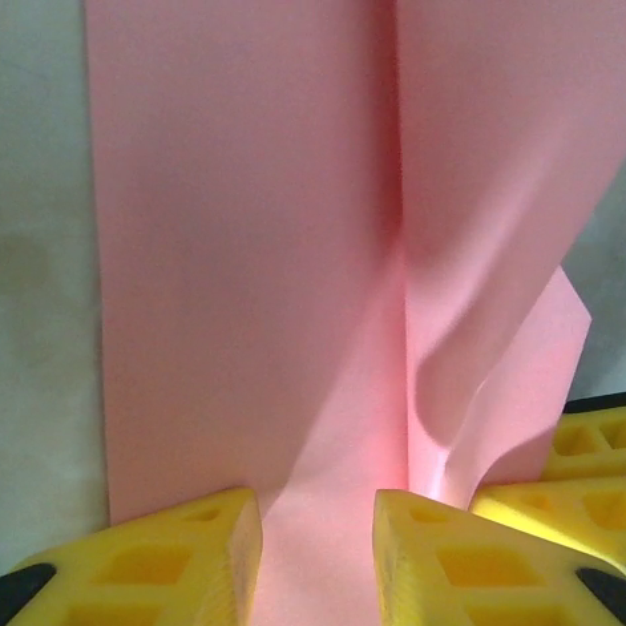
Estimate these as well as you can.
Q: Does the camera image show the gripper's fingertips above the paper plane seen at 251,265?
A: No
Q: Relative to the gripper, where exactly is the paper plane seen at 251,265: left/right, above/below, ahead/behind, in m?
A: Left 0.010 meters / up 0.045 meters / forward 0.007 meters
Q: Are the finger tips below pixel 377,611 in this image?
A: No
